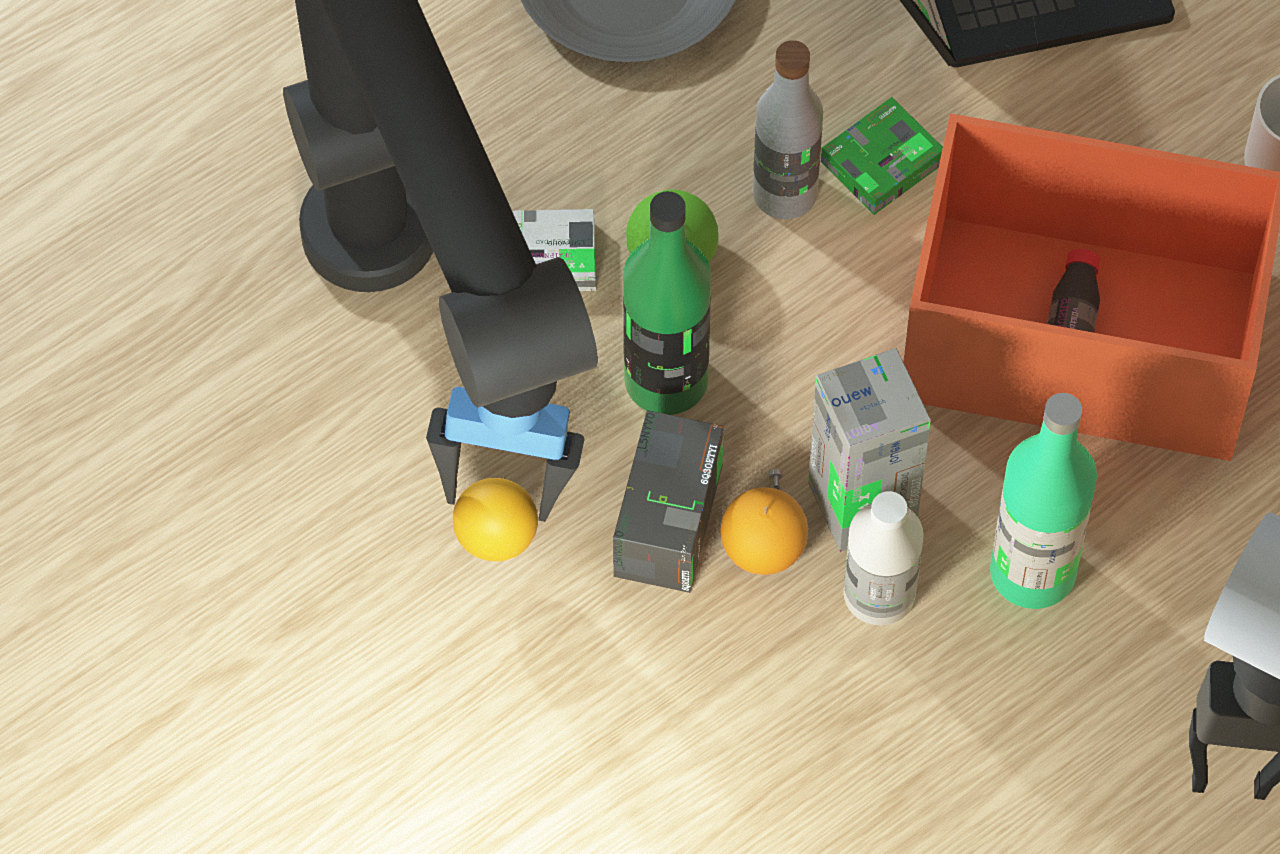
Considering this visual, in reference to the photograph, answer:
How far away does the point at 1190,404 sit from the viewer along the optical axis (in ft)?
11.883

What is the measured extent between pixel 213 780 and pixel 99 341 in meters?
0.446

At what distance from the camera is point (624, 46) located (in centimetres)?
388.5

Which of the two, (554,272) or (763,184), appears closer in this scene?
(554,272)

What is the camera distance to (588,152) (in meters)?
3.847

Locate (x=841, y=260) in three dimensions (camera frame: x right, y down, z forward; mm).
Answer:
(184, -152, 3793)

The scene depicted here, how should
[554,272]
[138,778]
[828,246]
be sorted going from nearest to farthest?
[554,272], [138,778], [828,246]

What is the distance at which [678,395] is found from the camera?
3689 millimetres

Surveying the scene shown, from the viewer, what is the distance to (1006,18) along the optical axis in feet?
12.792

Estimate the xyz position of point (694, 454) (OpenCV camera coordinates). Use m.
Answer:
(0.047, 0.024, 3.612)

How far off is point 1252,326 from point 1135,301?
7.40 inches

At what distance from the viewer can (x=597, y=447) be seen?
3.704m

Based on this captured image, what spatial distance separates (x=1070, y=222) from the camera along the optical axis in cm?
377.0

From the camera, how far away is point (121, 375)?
3739 mm

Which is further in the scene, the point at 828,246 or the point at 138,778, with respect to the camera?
the point at 828,246

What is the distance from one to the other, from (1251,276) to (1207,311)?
2.20 inches

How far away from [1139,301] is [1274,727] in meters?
0.795

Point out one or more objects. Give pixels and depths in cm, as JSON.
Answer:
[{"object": "bottle", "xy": [666, 314], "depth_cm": 355.6}]
